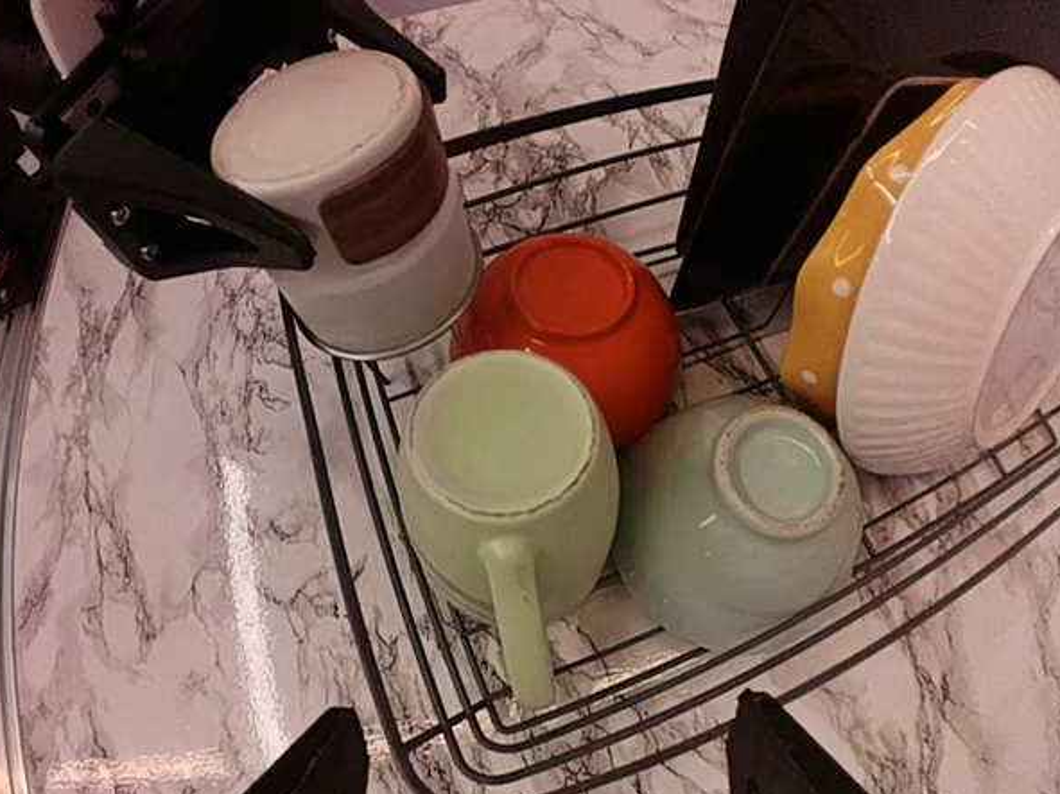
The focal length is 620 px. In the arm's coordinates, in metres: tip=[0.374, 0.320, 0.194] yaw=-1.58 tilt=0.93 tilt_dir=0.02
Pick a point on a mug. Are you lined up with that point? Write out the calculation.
Mug: pixel (506, 461)
Where the gripper would land if lowered straight down: (556, 722)
Error right in the picture ≈ -0.012 m
Error up in the picture ≈ 0.073 m
Picture right, in the arm's axes = (cos(yaw), sin(yaw)) = (cos(-1.58), sin(-1.58)) = (-0.009, -1.000)
Picture up, in the arm's axes = (-sin(yaw), cos(yaw)) = (1.000, -0.009)
Move = error right × picture right + error up × picture up = -0.012 × (-0.009, -1.000) + 0.073 × (1.000, -0.009) = (0.073, 0.011) m
New position = tip + move = (0.374, 0.320) + (0.073, 0.011) = (0.447, 0.331) m
Distance to move = √(0.073² + 0.011²) = 0.074 m
Lined up (within 0.02 m)? 0.074 ≥ 0.02, so no
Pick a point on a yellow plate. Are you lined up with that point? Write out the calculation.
Yellow plate: pixel (829, 278)
Where the gripper would land if lowered straight down: (556, 722)
Error right in the picture ≈ 0.100 m
Error up in the picture ≈ 0.136 m
Picture right, in the arm's axes = (cos(yaw), sin(yaw)) = (cos(-1.58), sin(-1.58)) = (-0.009, -1.000)
Picture up, in the arm's axes = (-sin(yaw), cos(yaw)) = (1.000, -0.009)
Move = error right × picture right + error up × picture up = 0.100 × (-0.009, -1.000) + 0.136 × (1.000, -0.009) = (0.135, -0.101) m
New position = tip + move = (0.374, 0.320) + (0.135, -0.101) = (0.509, 0.219) m
Distance to move = √(0.135² + (-0.101)²) = 0.169 m
Lined up (within 0.02 m)? 0.169 ≥ 0.02, so no
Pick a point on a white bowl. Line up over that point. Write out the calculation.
White bowl: pixel (989, 264)
Where the gripper would land if lowered straight down: (556, 722)
Error right in the picture ≈ 0.154 m
Error up in the picture ≈ 0.127 m
Picture right, in the arm's axes = (cos(yaw), sin(yaw)) = (cos(-1.58), sin(-1.58)) = (-0.009, -1.000)
Picture up, in the arm's axes = (-sin(yaw), cos(yaw)) = (1.000, -0.009)
Move = error right × picture right + error up × picture up = 0.154 × (-0.009, -1.000) + 0.127 × (1.000, -0.009) = (0.126, -0.155) m
New position = tip + move = (0.374, 0.320) + (0.126, -0.155) = (0.500, 0.165) m
Distance to move = √(0.126² + (-0.155)²) = 0.200 m
Lined up before the move (within 0.02 m)? 0.200 ≥ 0.02, so no
